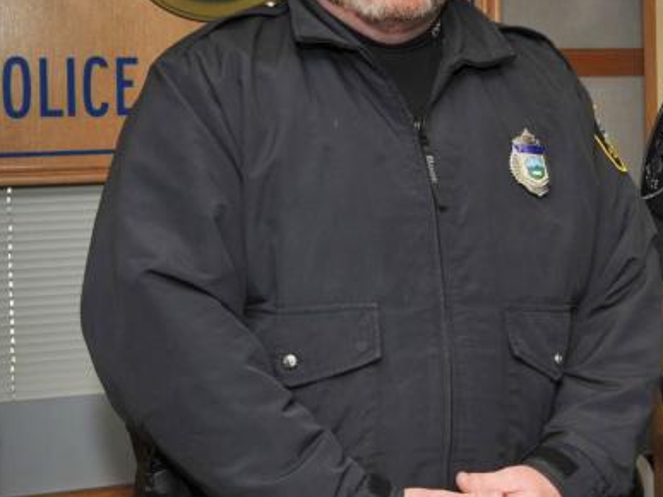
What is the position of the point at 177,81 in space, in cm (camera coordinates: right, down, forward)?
(-19, -21, 171)

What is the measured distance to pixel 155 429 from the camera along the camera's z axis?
1.64 m

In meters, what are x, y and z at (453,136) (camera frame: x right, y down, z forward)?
(0.16, -0.15, 1.75)

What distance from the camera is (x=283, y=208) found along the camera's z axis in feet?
5.51

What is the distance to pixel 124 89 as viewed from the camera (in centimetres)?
336

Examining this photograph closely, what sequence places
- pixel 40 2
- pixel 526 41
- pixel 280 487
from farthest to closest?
1. pixel 40 2
2. pixel 526 41
3. pixel 280 487

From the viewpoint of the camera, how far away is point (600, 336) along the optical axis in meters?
1.80

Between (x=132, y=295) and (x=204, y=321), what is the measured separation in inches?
3.7

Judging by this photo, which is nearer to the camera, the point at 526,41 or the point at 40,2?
the point at 526,41

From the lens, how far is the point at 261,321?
169 centimetres

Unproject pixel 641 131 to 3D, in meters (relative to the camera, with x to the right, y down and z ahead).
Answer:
(0.88, -0.33, 3.79)

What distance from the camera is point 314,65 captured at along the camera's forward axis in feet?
5.74

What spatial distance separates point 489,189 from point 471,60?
18 centimetres

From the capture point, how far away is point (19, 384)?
342 centimetres

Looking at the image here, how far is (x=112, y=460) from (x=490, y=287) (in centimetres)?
195

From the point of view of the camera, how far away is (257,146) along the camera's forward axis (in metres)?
1.70

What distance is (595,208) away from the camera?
1841mm

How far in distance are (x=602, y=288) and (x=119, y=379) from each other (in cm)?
65

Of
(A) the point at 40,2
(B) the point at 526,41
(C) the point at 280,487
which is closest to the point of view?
(C) the point at 280,487

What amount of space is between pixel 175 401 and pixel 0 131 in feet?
6.08

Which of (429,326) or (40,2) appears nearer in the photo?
(429,326)

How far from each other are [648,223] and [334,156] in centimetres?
50

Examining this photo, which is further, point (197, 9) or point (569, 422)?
point (197, 9)
